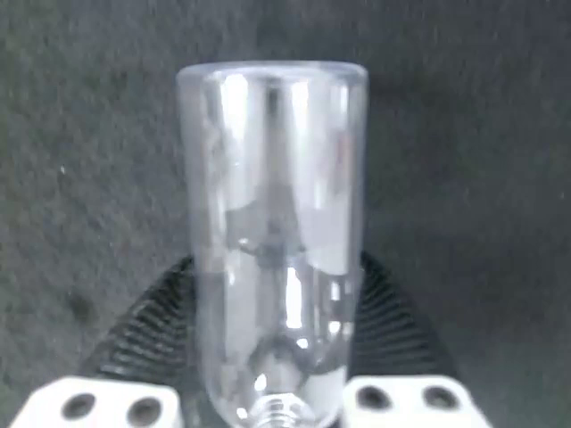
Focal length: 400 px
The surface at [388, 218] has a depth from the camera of 0.142 m.
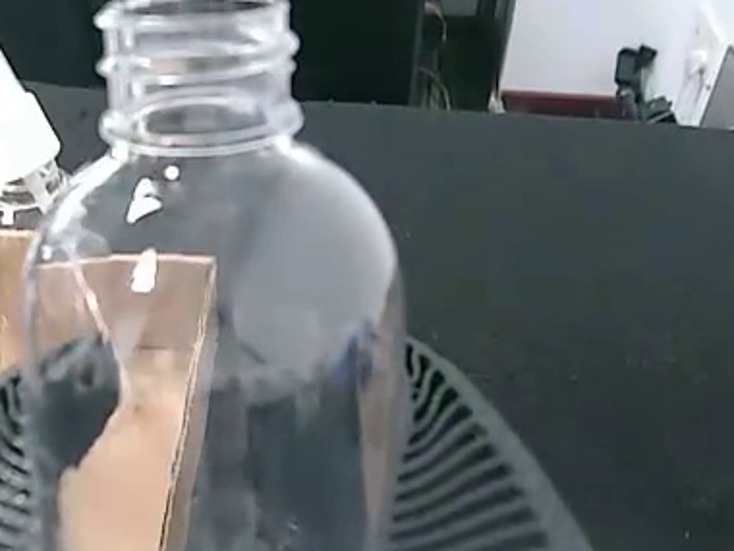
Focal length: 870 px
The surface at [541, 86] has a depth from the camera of 1.677 m.
